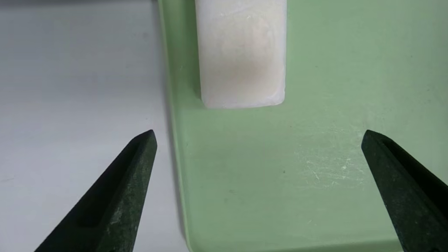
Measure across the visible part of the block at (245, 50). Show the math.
Physical span ≈ 5.9 cm
Endpoints: (198, 50), (286, 50)
Apparent span = 286 − 198 = 88 px
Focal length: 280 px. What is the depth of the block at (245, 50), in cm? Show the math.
Distance from the camera = focal length × physical span / apparent span = 280 × 5.9 / 88 = 18.8 cm
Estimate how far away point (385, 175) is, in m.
0.10
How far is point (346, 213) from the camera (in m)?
0.26
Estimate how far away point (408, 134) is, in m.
0.24
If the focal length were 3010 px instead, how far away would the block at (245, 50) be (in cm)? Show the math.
Distance from the camera = focal length × physical span / apparent span = 3010 × 5.9 / 88 = 201.8 cm
